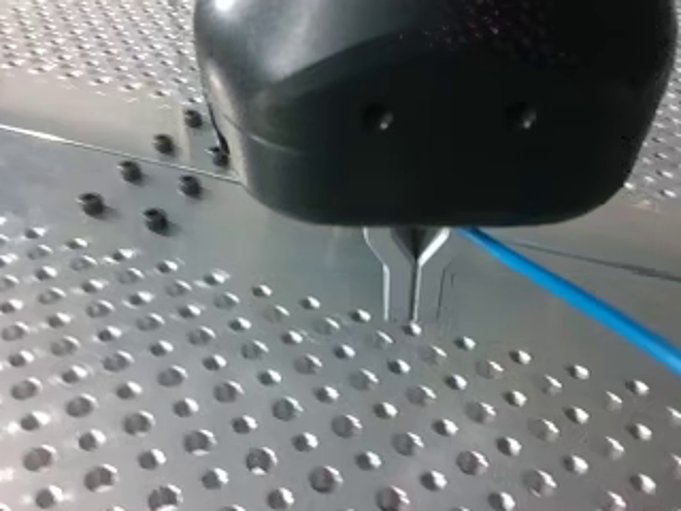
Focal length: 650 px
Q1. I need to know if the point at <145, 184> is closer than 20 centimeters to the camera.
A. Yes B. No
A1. B. No

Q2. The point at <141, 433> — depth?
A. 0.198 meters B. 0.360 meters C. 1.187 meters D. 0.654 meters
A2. A. 0.198 meters

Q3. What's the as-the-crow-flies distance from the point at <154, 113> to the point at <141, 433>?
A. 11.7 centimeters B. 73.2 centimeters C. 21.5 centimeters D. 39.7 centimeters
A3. C. 21.5 centimeters

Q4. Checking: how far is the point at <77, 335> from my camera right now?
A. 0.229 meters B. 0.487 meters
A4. A. 0.229 meters

